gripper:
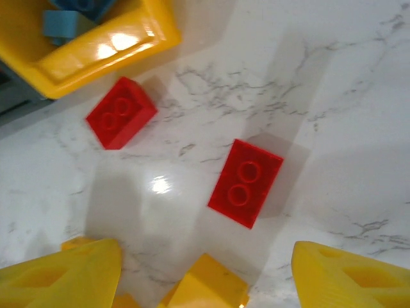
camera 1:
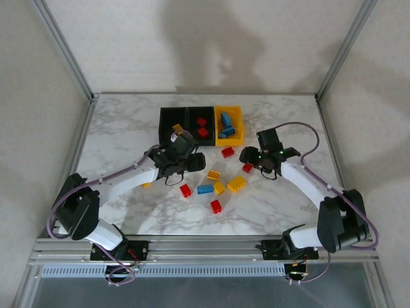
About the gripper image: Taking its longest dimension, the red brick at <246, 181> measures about 2 inches.
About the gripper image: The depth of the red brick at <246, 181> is 6 inches.
